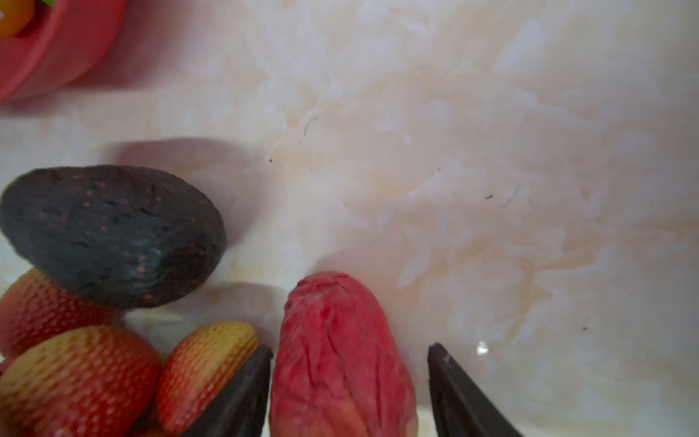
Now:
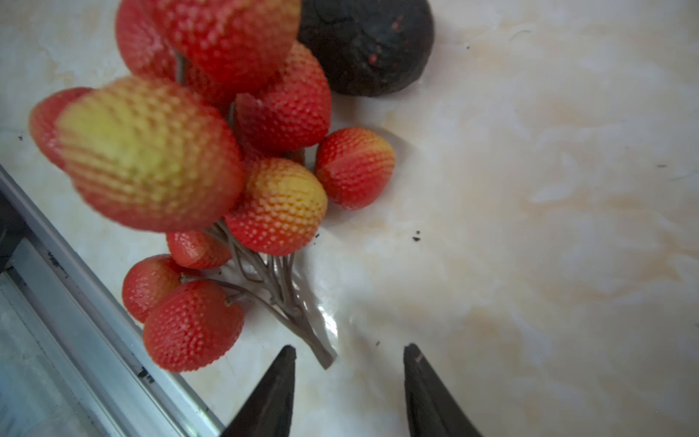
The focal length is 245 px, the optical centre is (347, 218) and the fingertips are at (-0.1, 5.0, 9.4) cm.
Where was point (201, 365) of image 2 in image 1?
out of view
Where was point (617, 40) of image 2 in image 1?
[399, 91]
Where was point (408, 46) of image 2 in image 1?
[174, 270]
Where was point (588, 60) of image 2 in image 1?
[382, 123]
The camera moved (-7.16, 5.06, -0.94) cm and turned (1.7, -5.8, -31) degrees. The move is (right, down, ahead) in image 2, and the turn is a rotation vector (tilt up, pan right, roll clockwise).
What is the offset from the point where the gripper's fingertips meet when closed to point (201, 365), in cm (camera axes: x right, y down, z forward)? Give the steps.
Same point in image 1: out of view, so can't triangulate
Depth by eye ~ 10.8 cm
Right of the camera ~ -6.5 cm
Down from the camera ~ 6.0 cm
From the fingertips = (right, down, depth) - fingertips = (-6.5, 6.0, 10.8) - (-0.1, 5.0, 9.4) = (-6.4, 1.0, 1.4) cm
Would the fingertips close on that exact spot? no
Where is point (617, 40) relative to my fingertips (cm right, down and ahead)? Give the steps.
Same point in image 1: (399, 91)
Lens distortion: small
With the camera's turn undone = (399, 91) rotated by (-1.7, 5.8, 31) degrees = (482, 147)
Disparity in x = 482 - 617 = -135 px
Pixels from centre = 482 - 347 = 135 px
Depth = (focal length * move right - pixels from centre * move ahead) / disparity = (245 * (-7.16) - 135 * (-0.94)) / (-135) = (-1754.2 - (-126.9)) / (-135) = -1627.3 / (-135) = 12.1 cm
Right of the camera ~ 13.4 cm
Down from the camera ~ -8.3 cm
From the fingertips = (right, down, depth) - fingertips = (13.4, -8.3, 12.1) - (-0.1, 5.0, 9.4) = (13.5, -13.3, 2.7) cm
Would the fingertips close on that exact spot? no
